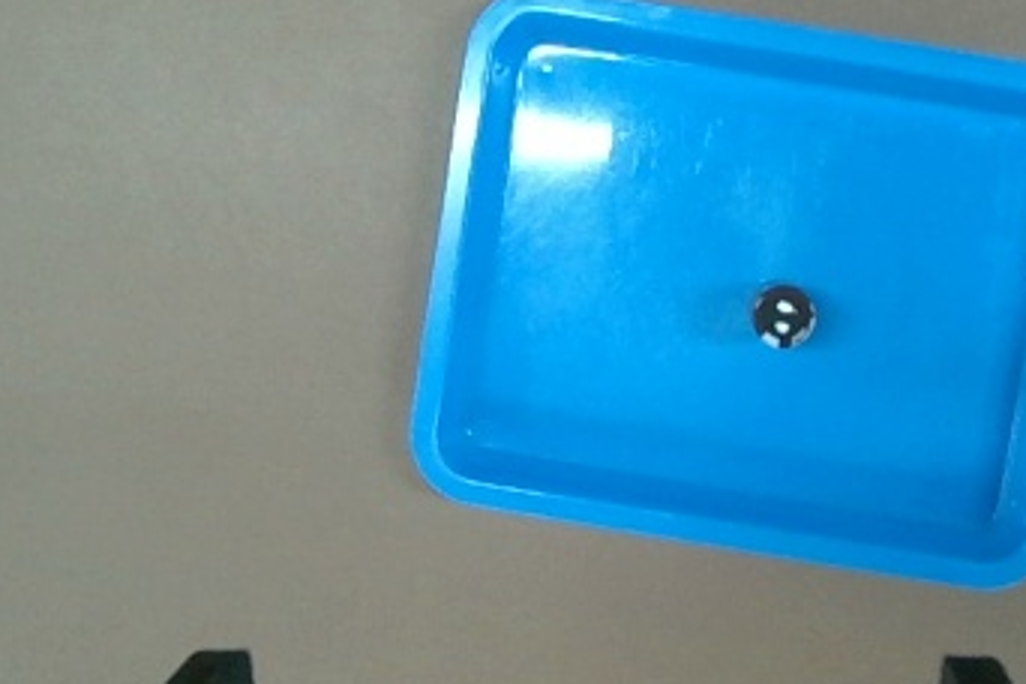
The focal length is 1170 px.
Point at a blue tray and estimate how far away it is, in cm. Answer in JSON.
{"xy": [475, 151], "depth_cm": 58.8}
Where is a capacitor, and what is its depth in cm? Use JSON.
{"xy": [784, 319], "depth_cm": 55.9}
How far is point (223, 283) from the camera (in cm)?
61.7
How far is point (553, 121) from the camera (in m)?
0.608
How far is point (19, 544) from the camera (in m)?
0.627
